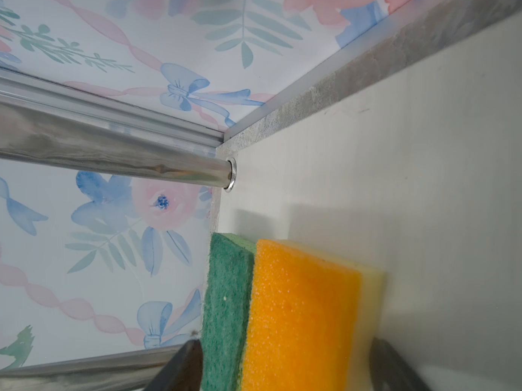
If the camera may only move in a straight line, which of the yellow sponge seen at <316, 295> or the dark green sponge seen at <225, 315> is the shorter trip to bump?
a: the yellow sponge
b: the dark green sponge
a
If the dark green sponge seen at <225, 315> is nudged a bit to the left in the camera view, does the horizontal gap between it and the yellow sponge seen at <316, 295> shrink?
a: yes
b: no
b
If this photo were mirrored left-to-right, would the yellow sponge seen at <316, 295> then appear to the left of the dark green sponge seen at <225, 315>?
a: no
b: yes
b
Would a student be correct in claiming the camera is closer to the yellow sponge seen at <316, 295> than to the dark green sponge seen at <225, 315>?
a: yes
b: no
a
